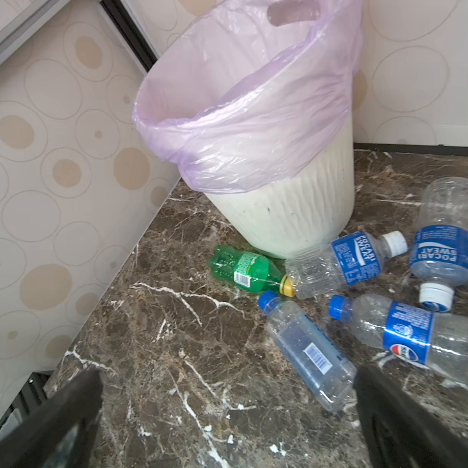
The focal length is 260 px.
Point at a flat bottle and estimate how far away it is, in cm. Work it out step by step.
Pixel: (307, 351)
Opposite edges: (290, 361), (322, 332)
Apparent size = √((322 - 290)² + (361 - 332)²) = 43 px
Real size ≈ 5.3 cm
Distance from the camera = focal length × real size / apparent size = 260 × 5.3 / 43 = 32.0 cm
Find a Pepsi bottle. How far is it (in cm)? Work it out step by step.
Pixel: (413, 336)
Opposite edges: (402, 358), (415, 307)
Apparent size = √((415 - 402)² + (358 - 307)²) = 53 px
Real size ≈ 5.7 cm
Distance from the camera = focal length × real size / apparent size = 260 × 5.7 / 53 = 28.0 cm
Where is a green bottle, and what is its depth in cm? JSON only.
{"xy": [239, 272], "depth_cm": 42.8}
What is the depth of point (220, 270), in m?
0.456
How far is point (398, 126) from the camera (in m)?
0.479
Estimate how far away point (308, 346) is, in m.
0.327
